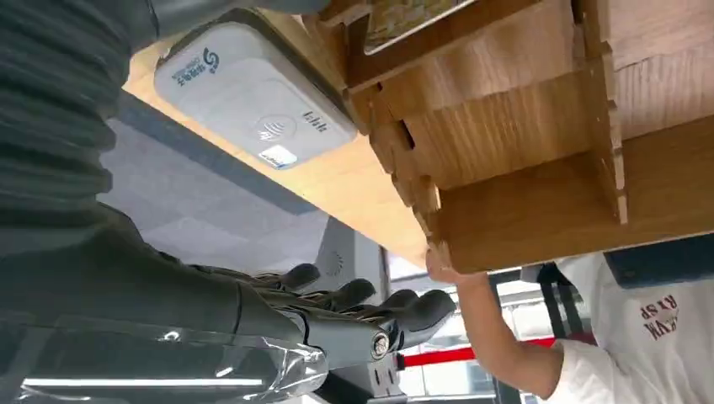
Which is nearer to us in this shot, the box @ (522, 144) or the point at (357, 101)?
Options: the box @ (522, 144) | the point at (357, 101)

the point at (357, 101)

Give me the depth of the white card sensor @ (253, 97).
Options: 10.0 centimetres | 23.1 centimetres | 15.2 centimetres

23.1 centimetres

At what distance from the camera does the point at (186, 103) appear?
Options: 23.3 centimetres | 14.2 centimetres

23.3 centimetres

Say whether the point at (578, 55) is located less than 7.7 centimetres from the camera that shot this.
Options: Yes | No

No

